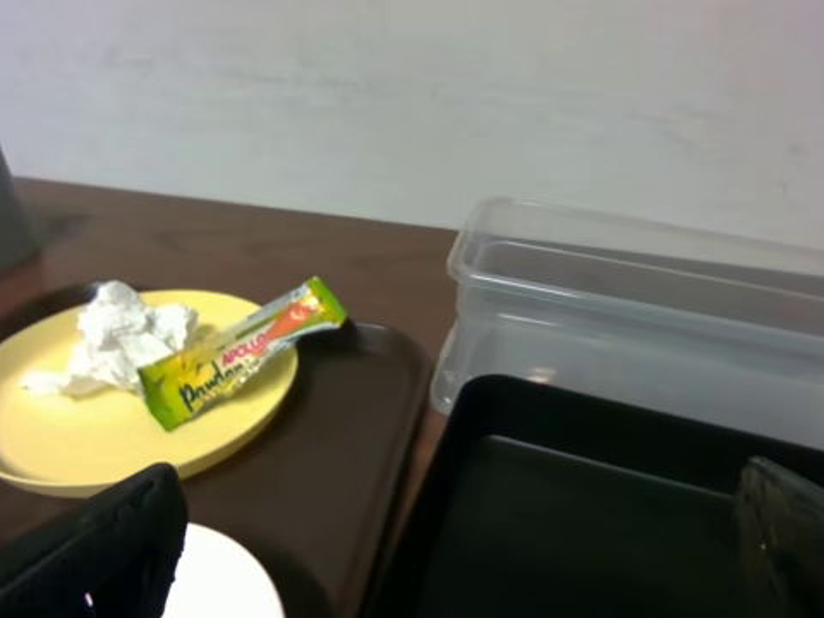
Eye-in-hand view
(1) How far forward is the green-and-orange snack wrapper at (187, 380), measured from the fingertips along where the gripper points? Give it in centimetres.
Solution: about 21.4 cm
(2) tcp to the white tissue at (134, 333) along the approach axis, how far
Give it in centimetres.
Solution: about 23.1 cm
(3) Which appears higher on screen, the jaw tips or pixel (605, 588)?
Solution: the jaw tips
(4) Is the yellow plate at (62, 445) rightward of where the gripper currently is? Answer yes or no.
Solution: no
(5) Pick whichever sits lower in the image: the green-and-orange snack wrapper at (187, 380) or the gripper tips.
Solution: the gripper tips
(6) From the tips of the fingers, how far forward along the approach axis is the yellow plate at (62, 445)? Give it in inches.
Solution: about 6.8 in
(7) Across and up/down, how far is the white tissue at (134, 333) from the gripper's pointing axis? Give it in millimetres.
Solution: 195 mm to the left, 86 mm down
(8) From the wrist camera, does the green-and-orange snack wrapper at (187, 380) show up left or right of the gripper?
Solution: left
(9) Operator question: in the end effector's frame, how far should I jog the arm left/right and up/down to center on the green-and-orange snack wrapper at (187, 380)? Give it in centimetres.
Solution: 15.9 cm to the left, 10.9 cm down
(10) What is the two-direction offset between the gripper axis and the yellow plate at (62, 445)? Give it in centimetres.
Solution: 21.4 cm to the left, 12.5 cm down
